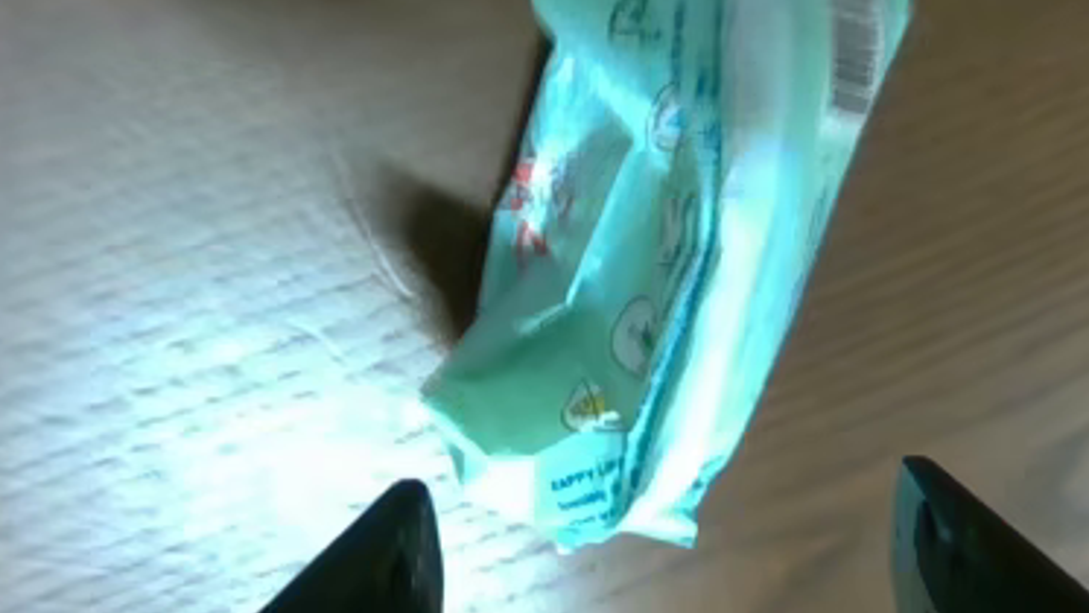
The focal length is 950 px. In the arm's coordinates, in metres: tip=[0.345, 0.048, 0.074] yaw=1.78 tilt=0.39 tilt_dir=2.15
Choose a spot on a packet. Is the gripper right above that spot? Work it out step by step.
Packet: pixel (570, 375)
Where the gripper would land: (509, 332)
Error right in the picture ≈ 0.007 m
Error up in the picture ≈ -0.005 m
Picture right, in the arm's axes = (cos(yaw), sin(yaw)) = (cos(1.78), sin(1.78)) = (-0.208, 0.978)
Picture up, in the arm's axes = (-sin(yaw), cos(yaw)) = (-0.978, -0.208)
Move = error right · picture right + error up · picture up = 0.007 · (-0.208, 0.978) + (-0.005) · (-0.978, -0.208) = (0.003, 0.008) m
New position = tip + move = (0.345, 0.048) + (0.003, 0.008) = (0.348, 0.056) m
Length of the move = √(0.003² + 0.008²) = 0.009 m
Lined up (within 0.02 m)? 0.009 < 0.02, so yes
